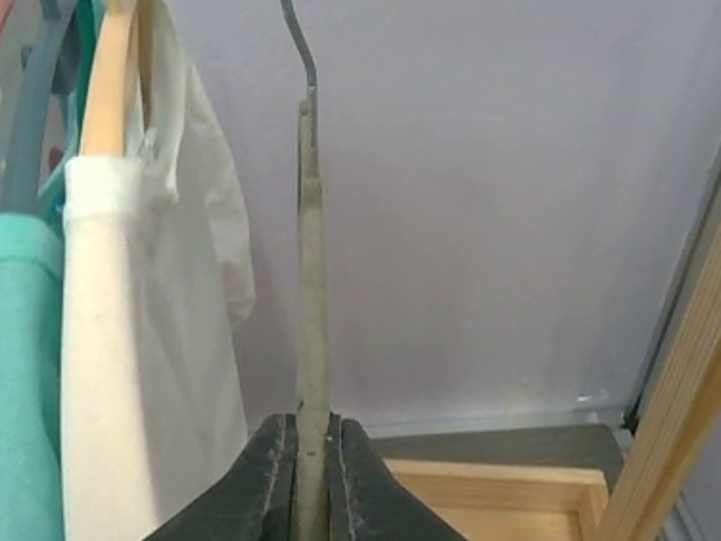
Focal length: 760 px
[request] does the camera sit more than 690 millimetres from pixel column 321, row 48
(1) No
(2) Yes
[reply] (1) No
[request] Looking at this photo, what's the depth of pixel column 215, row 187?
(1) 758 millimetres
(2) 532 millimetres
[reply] (2) 532 millimetres
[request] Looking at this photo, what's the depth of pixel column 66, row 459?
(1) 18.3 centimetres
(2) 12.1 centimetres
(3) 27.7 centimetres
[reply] (1) 18.3 centimetres
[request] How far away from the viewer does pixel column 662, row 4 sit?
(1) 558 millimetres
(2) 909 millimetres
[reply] (1) 558 millimetres
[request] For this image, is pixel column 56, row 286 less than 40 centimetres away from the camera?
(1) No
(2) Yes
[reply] (2) Yes
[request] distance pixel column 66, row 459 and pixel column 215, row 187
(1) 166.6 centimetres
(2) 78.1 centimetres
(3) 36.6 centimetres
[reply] (3) 36.6 centimetres
